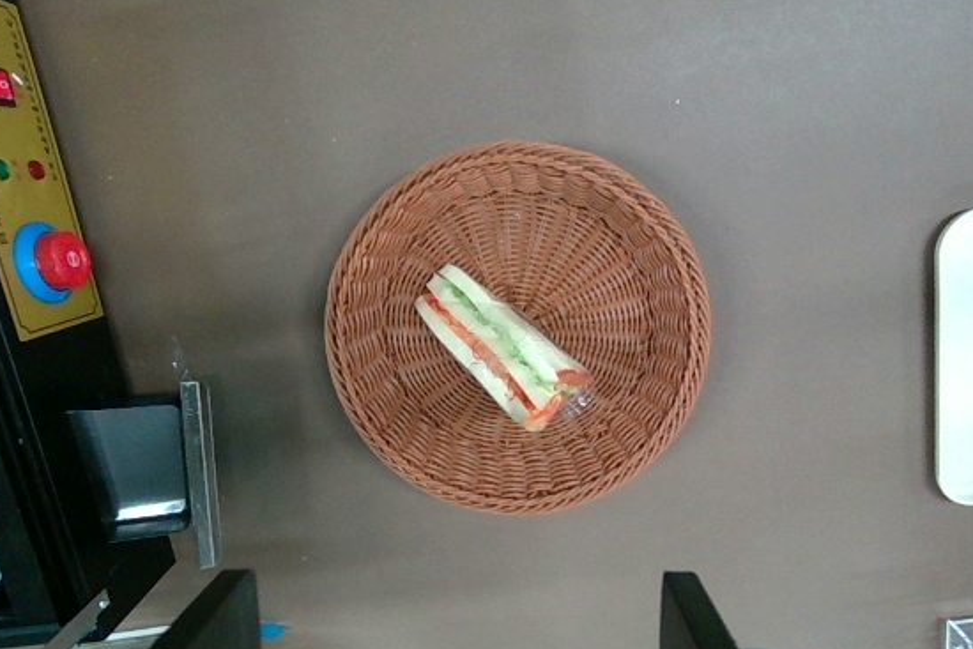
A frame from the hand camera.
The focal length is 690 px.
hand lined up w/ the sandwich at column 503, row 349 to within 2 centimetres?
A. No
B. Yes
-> B.
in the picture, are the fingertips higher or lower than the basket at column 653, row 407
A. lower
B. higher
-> A.
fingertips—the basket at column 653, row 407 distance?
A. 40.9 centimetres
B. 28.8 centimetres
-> A.
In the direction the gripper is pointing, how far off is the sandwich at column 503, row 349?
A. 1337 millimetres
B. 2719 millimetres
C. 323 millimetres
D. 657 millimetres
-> C.
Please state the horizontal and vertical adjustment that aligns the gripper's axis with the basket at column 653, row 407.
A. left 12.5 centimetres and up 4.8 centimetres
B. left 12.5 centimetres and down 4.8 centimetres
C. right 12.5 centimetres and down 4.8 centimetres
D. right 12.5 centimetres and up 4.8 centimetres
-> C.
